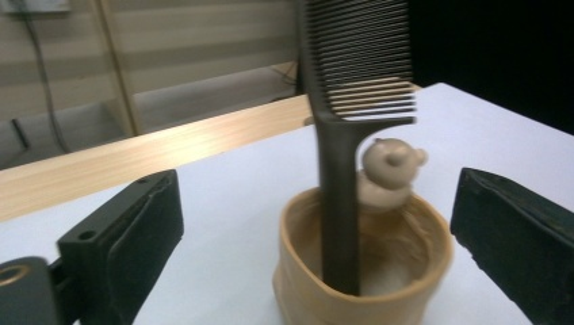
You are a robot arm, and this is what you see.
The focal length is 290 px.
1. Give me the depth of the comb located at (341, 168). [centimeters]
13.0 cm
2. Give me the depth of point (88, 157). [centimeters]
29.8 cm
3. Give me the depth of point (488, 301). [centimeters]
18.8 cm
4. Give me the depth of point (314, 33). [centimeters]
13.4 cm
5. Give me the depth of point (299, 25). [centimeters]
13.5 cm
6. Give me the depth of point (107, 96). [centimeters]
122.0 cm
